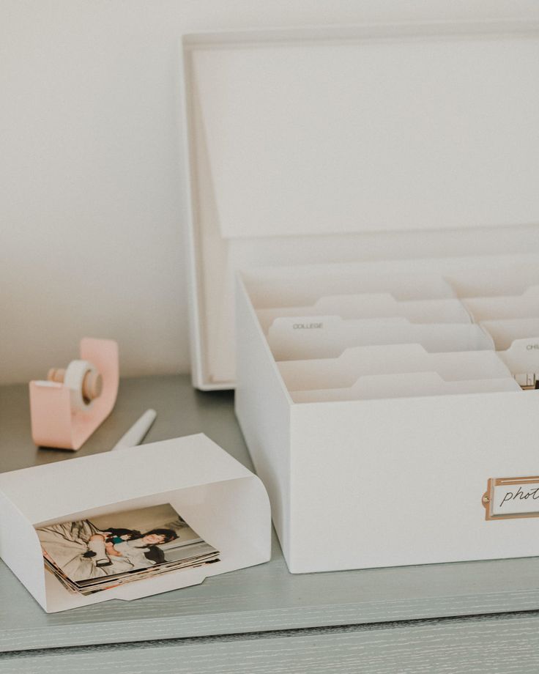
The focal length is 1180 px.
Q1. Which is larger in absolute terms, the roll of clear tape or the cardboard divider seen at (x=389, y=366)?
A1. the cardboard divider

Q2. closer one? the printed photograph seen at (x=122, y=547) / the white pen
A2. the printed photograph

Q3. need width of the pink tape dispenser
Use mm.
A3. 60 mm

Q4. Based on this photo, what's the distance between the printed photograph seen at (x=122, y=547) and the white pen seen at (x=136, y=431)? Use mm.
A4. 176 mm

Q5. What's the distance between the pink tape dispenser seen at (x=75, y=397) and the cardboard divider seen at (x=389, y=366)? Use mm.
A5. 279 mm

